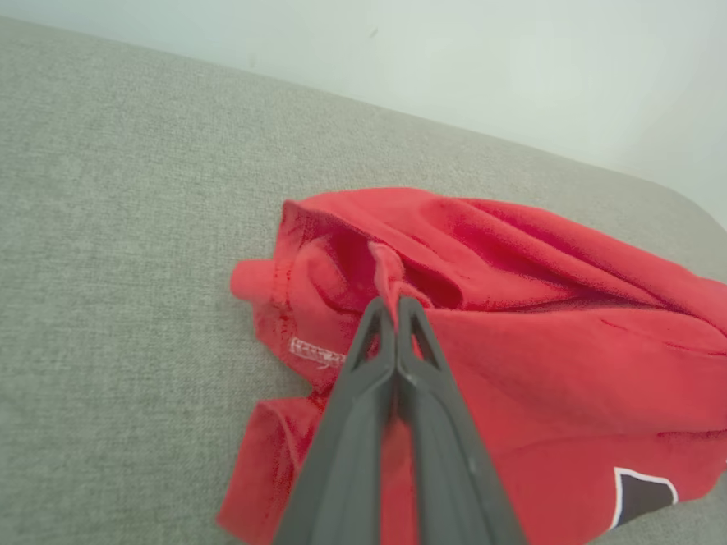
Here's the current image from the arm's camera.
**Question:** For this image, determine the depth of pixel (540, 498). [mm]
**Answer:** Approx. 148 millimetres.

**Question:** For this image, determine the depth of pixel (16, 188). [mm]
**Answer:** Approx. 158 millimetres.

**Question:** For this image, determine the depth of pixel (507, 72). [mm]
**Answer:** Approx. 526 millimetres.

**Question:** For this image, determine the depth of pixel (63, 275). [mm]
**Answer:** Approx. 143 millimetres.

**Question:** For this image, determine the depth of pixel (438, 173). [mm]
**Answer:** Approx. 291 millimetres.

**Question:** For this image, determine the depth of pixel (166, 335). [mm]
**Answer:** Approx. 143 millimetres.

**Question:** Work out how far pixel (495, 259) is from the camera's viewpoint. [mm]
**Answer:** Approx. 184 millimetres.

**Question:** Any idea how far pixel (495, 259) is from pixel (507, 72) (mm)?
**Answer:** Approx. 445 millimetres.

